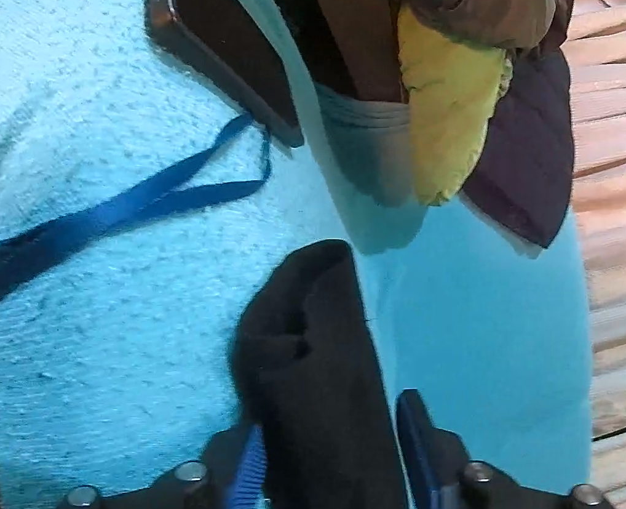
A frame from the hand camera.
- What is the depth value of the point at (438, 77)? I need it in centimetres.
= 41
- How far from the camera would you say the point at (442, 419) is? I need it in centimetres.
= 66
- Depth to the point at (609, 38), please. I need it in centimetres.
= 86
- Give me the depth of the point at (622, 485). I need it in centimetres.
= 77
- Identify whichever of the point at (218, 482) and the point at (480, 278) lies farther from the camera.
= point at (480, 278)
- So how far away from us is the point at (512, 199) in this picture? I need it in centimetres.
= 63
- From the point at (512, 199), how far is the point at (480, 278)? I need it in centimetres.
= 16
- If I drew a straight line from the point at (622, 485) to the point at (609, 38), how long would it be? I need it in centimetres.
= 158
